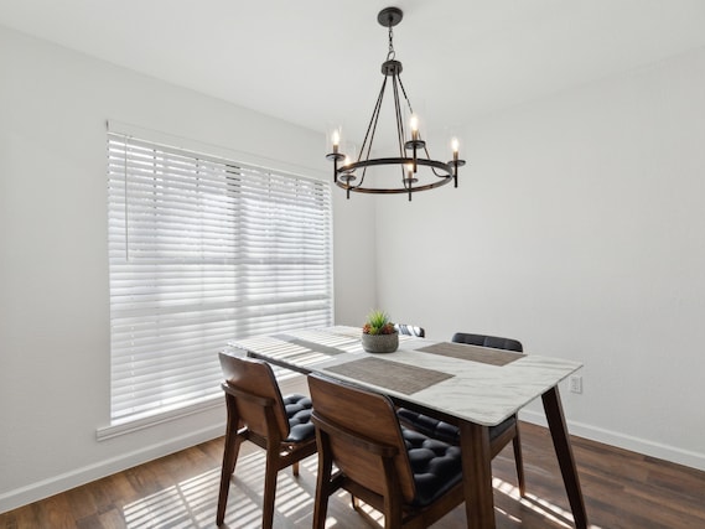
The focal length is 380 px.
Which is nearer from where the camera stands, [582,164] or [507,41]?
[507,41]

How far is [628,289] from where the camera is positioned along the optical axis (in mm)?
2483

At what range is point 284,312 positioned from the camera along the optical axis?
3.12 meters

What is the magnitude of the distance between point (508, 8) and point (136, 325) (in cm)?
268

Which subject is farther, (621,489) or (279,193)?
(279,193)

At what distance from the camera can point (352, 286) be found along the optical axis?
371 cm

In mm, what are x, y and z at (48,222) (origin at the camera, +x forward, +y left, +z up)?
(1993, 1639, 227)

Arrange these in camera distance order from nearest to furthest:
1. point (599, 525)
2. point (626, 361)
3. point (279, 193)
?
point (599, 525)
point (626, 361)
point (279, 193)

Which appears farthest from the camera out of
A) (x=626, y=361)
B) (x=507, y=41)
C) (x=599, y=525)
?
(x=626, y=361)

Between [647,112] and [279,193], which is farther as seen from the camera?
[279,193]

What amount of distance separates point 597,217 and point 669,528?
5.75 feet

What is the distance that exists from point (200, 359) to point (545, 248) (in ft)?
8.60

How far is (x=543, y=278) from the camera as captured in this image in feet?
9.28

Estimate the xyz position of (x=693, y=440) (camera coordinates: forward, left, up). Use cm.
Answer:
(228, -202, -104)

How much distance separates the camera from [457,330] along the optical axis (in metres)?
3.30

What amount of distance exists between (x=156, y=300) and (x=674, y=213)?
3255 millimetres

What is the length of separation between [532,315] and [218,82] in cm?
278

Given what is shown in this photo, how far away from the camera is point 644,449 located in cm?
242

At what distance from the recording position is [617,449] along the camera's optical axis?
2495mm

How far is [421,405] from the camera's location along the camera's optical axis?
1263mm

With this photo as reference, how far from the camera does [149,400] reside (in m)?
2.36

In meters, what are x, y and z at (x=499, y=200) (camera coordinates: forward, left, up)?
(3.04, -1.18, 0.51)

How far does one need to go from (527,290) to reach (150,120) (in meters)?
2.90
